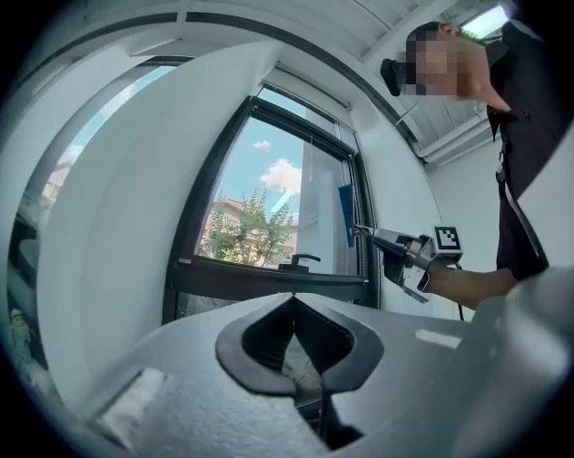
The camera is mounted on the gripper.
i need the depth for the point at (214, 232)
No need to be exact.
Close to 0.45 metres.

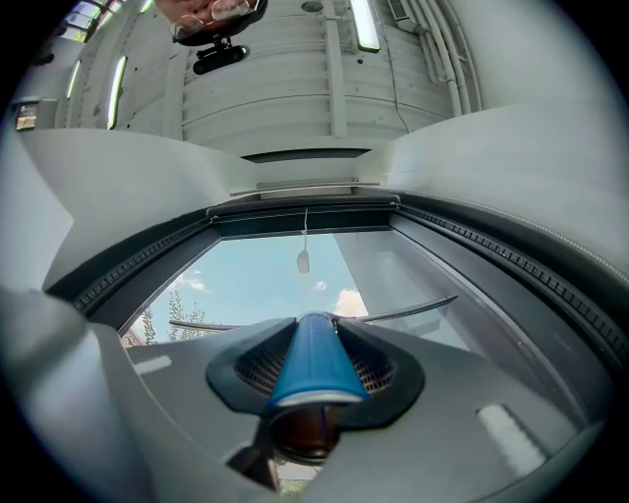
i need the depth for the point at (202, 205)
No need to be exact.
Close to 0.46 metres.

